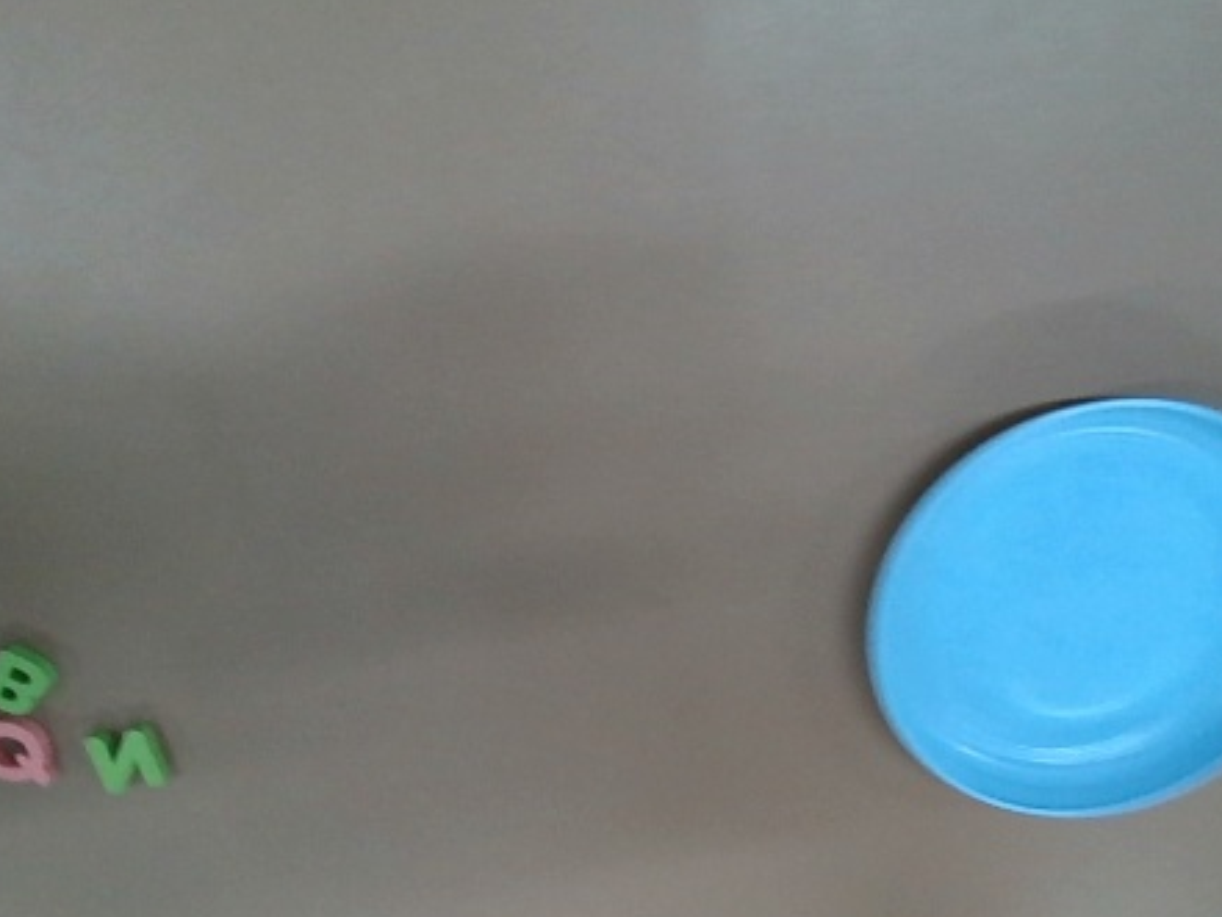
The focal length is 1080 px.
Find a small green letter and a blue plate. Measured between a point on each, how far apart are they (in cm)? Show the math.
Small green letter: pixel (120, 754), depth ≈ 50.2 cm
Blue plate: pixel (1107, 599), depth ≈ 48.0 cm
Difference in the image plane ≈ 46.1 cm
Depth difference = 50.2 − 48.0 = 2.2 cm
Total distance = √(difference in the image plane² + depth difference²) = √(46.1² + 2.2²) = 46.2 cm
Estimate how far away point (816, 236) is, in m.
0.421
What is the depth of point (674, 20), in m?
0.391
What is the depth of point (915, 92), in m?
0.402
